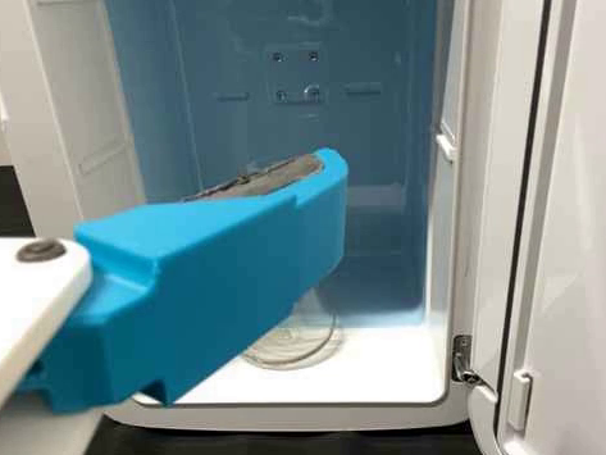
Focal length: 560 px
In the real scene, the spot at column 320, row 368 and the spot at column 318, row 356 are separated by 1.4 centimeters, point to point.
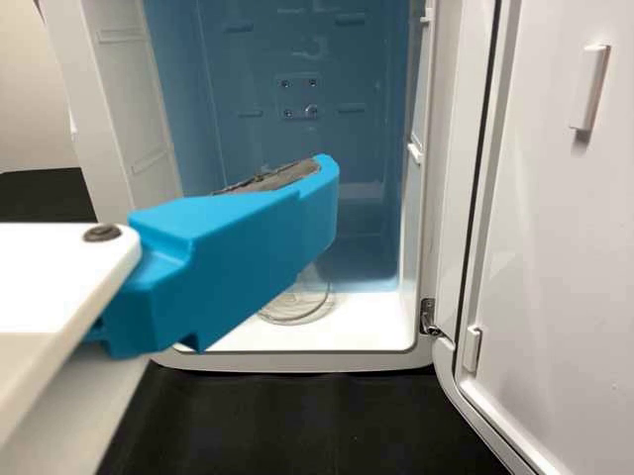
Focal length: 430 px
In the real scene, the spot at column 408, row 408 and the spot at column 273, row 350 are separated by 12.1 centimeters, point to point.
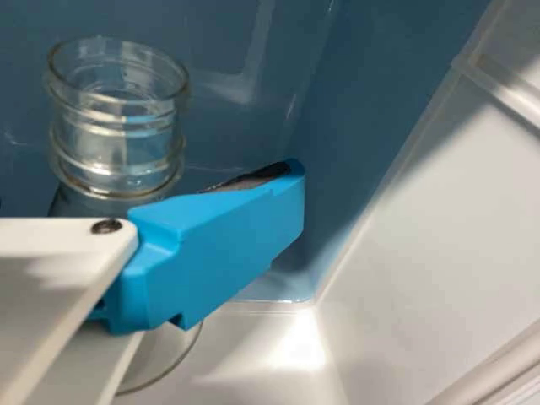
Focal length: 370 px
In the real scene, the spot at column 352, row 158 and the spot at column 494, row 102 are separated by 8.0 centimeters, point to point.
